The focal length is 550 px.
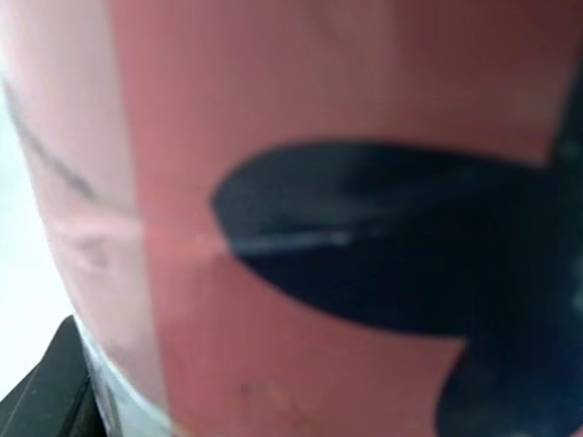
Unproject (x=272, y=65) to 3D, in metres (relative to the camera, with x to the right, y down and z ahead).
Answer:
(-0.002, -0.012, 0.045)

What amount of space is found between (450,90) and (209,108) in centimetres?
2.0

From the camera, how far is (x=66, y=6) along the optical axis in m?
0.048

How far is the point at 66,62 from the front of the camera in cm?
5.1

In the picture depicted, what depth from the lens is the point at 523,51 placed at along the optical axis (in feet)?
0.142

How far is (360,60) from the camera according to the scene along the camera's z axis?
0.044 meters

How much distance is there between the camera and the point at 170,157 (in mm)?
50

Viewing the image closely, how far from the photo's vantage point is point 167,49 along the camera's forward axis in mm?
47

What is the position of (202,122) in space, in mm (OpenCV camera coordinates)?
(-8, -8, 48)

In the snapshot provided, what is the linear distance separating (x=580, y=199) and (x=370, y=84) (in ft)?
0.069

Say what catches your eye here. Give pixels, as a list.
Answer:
- pink tube [370,192]

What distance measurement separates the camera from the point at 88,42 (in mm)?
49

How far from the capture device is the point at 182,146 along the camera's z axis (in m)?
0.049

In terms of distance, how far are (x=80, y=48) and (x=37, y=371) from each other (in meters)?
0.041
